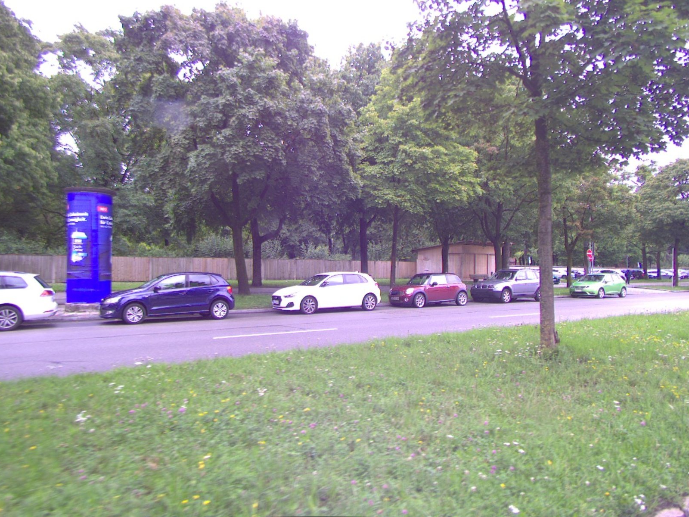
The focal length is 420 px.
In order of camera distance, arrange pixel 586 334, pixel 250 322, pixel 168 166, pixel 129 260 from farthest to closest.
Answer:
1. pixel 129 260
2. pixel 168 166
3. pixel 250 322
4. pixel 586 334

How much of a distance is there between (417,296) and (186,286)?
9.42 meters

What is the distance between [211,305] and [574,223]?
26.8 m

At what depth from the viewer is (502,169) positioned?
25.4ft

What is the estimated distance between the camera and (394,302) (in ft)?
61.8

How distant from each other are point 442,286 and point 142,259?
76.0ft

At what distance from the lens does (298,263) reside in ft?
127

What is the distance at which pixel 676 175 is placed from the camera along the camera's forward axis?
41102 millimetres

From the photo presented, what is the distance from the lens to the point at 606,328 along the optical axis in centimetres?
826

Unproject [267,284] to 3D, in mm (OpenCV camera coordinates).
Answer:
(-4566, 1454, 24691)

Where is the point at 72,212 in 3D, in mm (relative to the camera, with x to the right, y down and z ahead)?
(-9016, -1475, 13641)

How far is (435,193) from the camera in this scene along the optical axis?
1932cm

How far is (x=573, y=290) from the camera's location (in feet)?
86.0

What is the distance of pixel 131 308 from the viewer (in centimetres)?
1165

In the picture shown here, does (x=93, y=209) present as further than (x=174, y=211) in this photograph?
No

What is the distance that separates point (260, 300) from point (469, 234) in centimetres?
2756

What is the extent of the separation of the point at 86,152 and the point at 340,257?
22872mm

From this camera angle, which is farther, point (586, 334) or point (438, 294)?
point (438, 294)

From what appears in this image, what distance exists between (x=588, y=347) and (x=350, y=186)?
11110 millimetres

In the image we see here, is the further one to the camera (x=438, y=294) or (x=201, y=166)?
(x=438, y=294)

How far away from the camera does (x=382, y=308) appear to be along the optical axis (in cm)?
1540

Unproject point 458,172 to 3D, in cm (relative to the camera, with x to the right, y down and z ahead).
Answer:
(525, -381, 1988)

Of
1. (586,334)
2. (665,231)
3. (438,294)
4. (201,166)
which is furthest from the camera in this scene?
(665,231)
